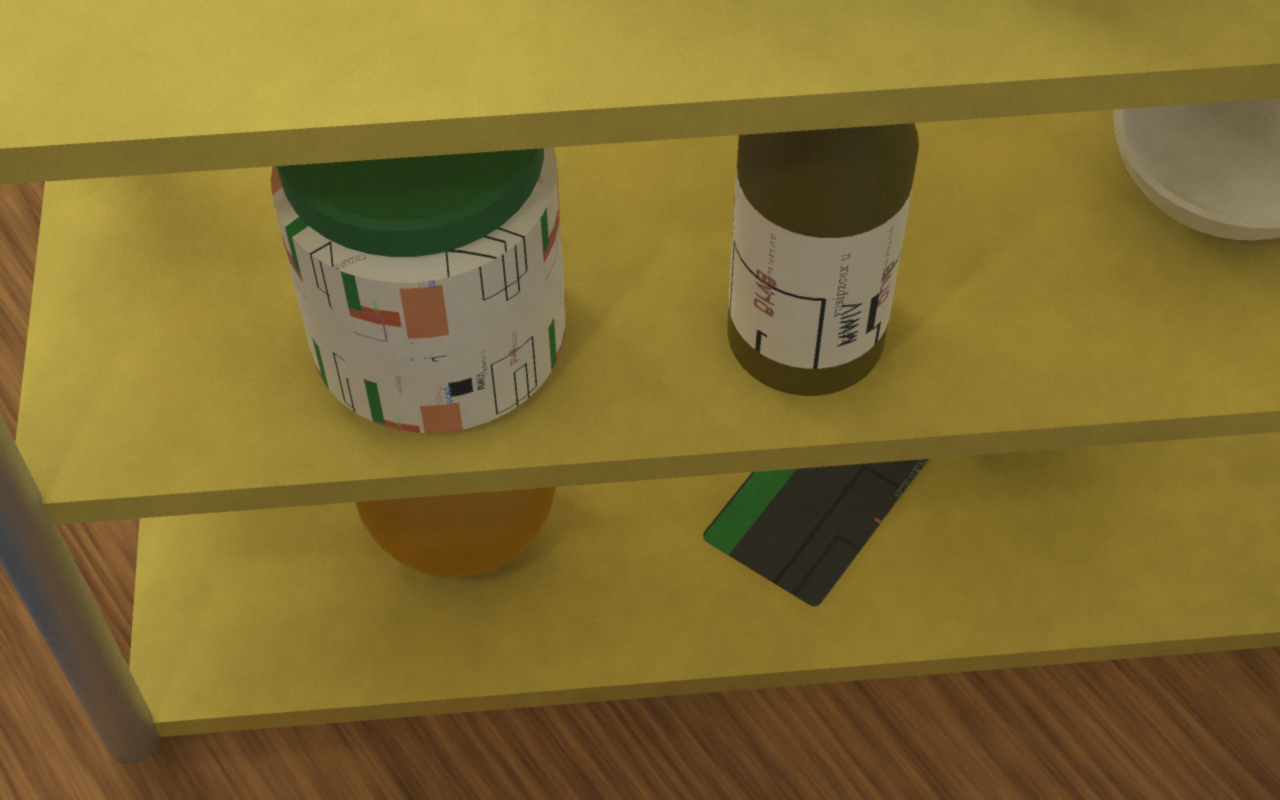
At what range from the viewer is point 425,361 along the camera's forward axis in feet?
1.81

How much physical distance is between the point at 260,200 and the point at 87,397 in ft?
0.30

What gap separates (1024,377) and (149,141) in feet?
0.93

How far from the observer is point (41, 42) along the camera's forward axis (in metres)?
0.47

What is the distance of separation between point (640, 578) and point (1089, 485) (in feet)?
0.60

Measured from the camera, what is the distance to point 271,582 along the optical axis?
2.418 ft

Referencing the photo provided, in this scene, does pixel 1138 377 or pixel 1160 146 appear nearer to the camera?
pixel 1138 377

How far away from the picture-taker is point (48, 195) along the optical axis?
0.64 meters

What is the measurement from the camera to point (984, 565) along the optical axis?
740 mm

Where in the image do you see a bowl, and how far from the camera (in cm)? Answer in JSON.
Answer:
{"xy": [1208, 164], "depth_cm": 64.3}

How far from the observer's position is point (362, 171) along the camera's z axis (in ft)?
1.69

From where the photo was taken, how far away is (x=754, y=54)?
18.23 inches

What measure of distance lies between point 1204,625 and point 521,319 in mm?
320

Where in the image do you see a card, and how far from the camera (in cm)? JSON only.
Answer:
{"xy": [808, 521], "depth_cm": 75.1}

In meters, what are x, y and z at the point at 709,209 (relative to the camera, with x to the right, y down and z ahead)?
(0.023, -0.063, 0.638)

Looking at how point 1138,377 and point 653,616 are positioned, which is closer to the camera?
point 1138,377

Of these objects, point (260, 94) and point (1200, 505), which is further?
point (1200, 505)

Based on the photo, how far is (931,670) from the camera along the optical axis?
28.56 inches

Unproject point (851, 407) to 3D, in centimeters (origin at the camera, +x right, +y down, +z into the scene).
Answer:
(6.6, 0.2, 59.4)
